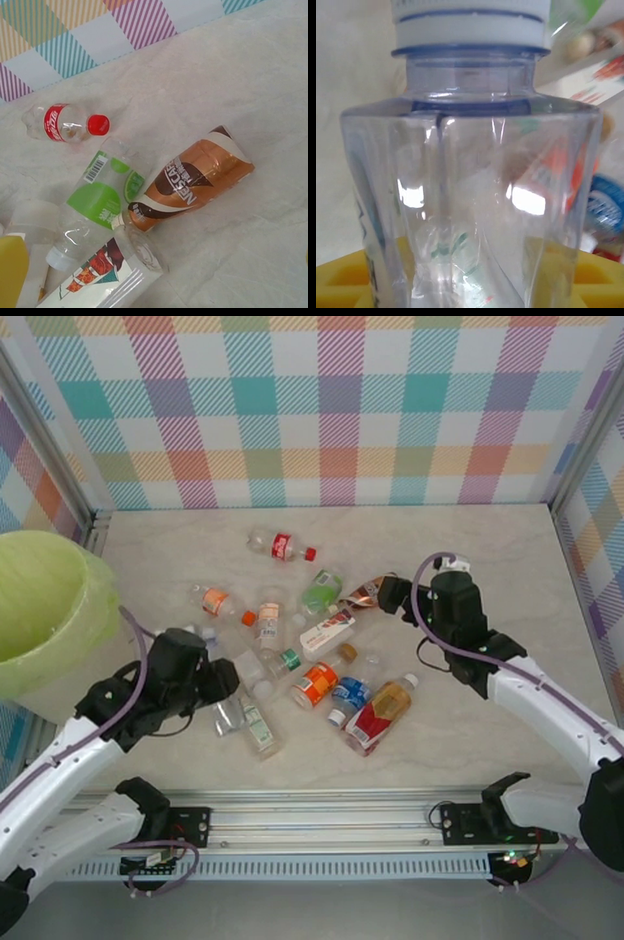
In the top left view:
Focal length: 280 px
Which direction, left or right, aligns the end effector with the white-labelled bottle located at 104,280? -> Left.
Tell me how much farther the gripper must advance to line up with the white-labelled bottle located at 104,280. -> 9.6 centimeters.
